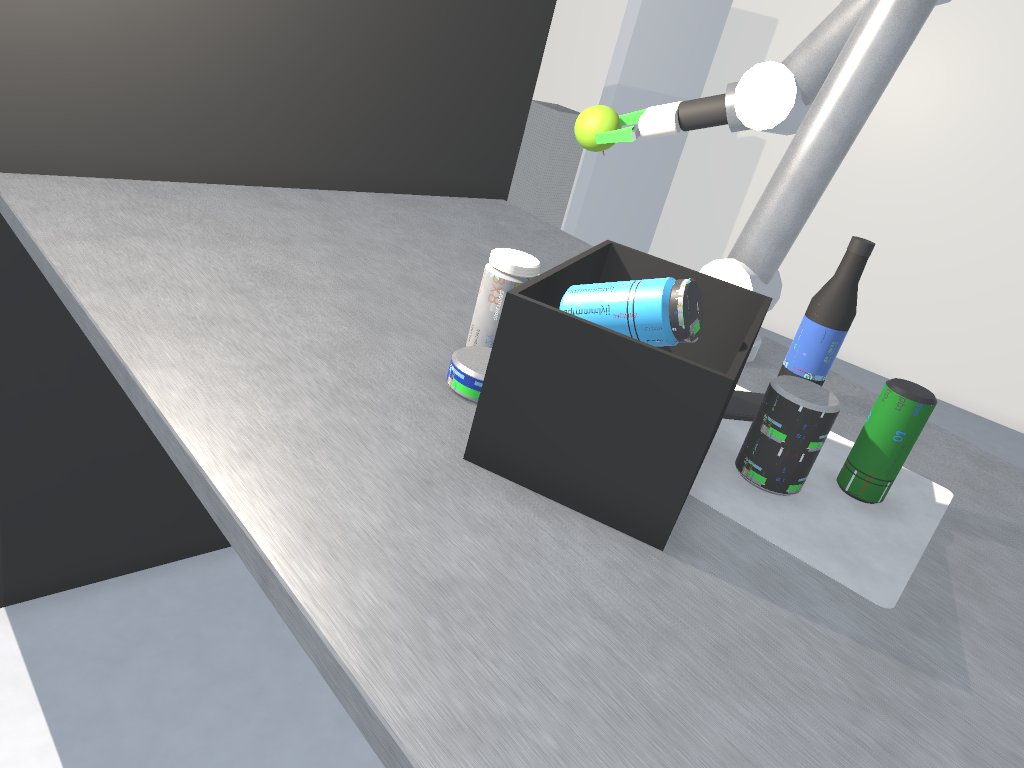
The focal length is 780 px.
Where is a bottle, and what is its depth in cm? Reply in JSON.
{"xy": [828, 318], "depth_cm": 102.1}
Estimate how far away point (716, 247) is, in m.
4.29
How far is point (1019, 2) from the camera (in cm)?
336.0
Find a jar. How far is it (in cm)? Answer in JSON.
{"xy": [642, 308], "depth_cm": 67.2}
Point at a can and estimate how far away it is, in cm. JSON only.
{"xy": [886, 440], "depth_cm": 82.1}
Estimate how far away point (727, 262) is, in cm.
111.6
